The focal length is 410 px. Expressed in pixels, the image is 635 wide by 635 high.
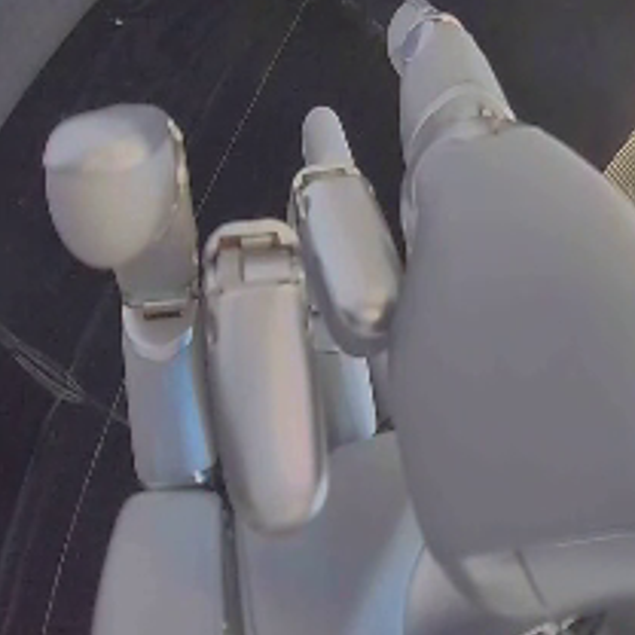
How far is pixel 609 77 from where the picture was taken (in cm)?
83.6

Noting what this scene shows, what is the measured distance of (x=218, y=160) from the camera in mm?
759

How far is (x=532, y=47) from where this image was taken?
83.7 centimetres

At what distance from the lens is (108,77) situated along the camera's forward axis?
64.8cm

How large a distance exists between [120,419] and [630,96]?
139.5 cm

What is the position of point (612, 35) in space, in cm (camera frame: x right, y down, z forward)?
(74.8, -57.0, 75.6)

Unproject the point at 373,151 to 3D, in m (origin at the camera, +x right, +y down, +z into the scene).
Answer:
(0.118, -0.290, 0.866)

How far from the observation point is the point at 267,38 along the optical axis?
0.766m

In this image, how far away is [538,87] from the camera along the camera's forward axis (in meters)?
0.904

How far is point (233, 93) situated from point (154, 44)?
0.170 metres

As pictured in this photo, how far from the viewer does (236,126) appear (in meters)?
0.764

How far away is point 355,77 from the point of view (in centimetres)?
84.0

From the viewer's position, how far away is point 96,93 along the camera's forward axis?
2.110 ft

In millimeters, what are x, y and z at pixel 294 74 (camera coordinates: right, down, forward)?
(-63, -391, 795)
